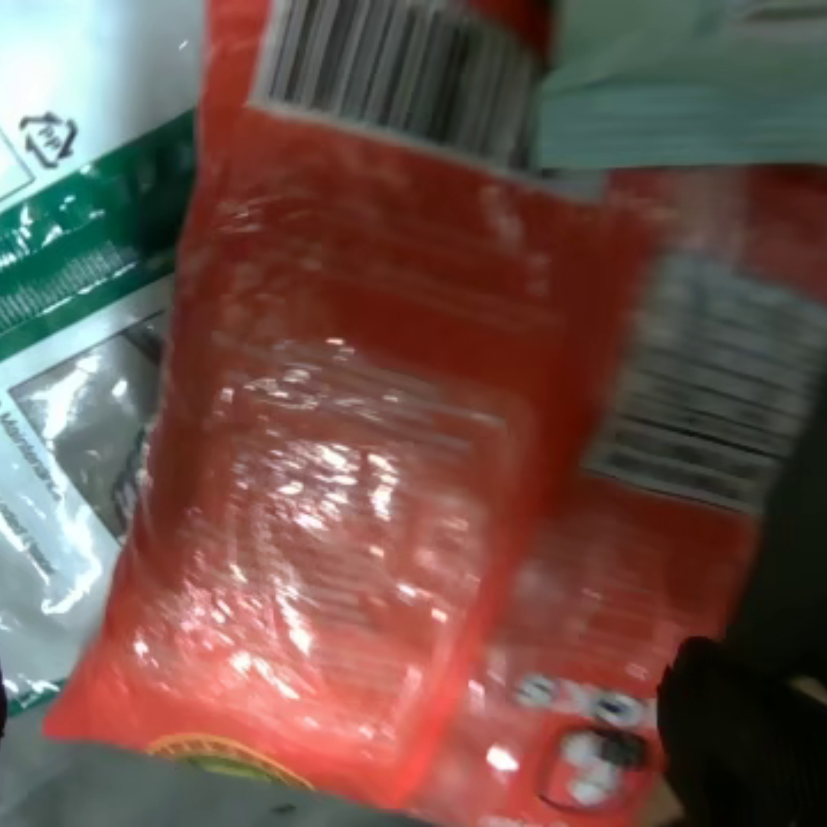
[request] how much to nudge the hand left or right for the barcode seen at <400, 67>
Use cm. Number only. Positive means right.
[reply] +1.0
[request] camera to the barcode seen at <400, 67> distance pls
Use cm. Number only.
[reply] 8.8
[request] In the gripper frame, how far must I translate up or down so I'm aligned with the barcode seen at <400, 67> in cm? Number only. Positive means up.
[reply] +7.0
